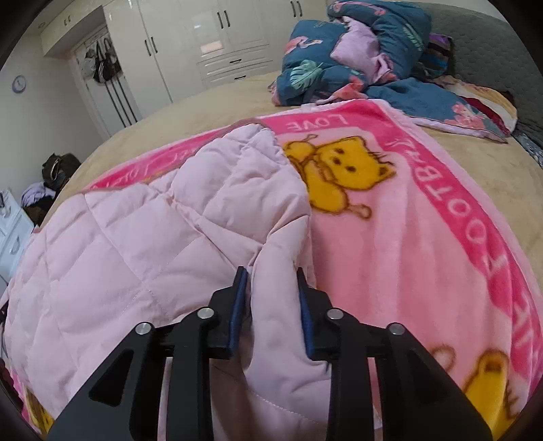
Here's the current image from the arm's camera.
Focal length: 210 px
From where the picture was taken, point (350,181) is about 24.7 cm away.
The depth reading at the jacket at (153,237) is 13.2 cm.
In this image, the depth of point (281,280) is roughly 9.8 cm.
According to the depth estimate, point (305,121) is 40.3 cm from the camera.
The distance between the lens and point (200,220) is 14.0 cm.
